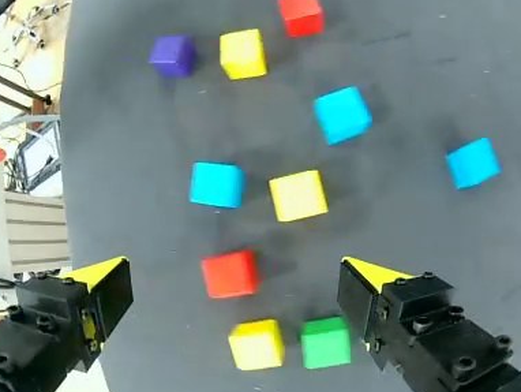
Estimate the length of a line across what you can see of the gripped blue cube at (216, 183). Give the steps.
Physical size ≈ 3.0 cm
Edges: (214, 205), (219, 163)
Size in pixels = √((219 − 214)² + (205 − 163)²) = 42 px
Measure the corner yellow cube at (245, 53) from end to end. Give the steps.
Physical size ≈ 3.4 cm
Edges: (221, 58), (263, 51)
Size in pixels = √((263 − 221)² + (58 − 51)²) = 43 px
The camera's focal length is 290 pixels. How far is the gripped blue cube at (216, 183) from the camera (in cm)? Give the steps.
Depth = focal length × physical size ÷ size in pixels = 290 × 3.0 ÷ 42 = 20.7 cm
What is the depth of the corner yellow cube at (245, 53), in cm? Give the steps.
Depth = focal length × physical size ÷ size in pixels = 290 × 3.4 ÷ 43 = 22.9 cm
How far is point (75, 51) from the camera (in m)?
0.313
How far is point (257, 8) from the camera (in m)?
0.264
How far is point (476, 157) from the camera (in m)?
0.167
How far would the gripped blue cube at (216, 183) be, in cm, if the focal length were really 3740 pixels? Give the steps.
Depth = focal length × physical size ÷ size in pixels = 3740 × 3.0 ÷ 42 = 267.1 cm
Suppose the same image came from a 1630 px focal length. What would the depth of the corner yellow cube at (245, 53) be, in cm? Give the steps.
Depth = focal length × physical size ÷ size in pixels = 1630 × 3.4 ÷ 43 = 128.9 cm
